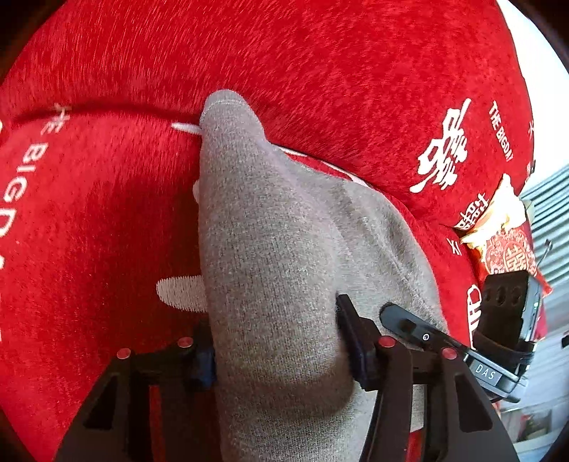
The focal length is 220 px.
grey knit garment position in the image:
column 263, row 227
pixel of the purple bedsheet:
not in this picture
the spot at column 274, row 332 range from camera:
7.8 centimeters
